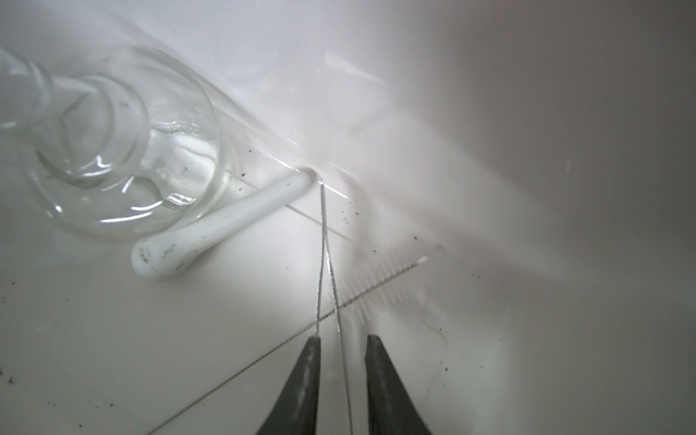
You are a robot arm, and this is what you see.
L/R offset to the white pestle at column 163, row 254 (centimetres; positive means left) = 9.0
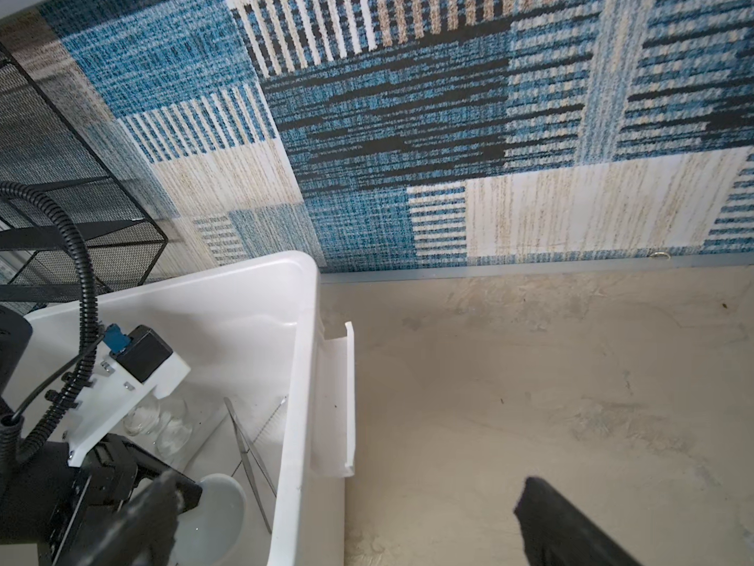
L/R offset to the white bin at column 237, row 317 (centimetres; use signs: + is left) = 10.0
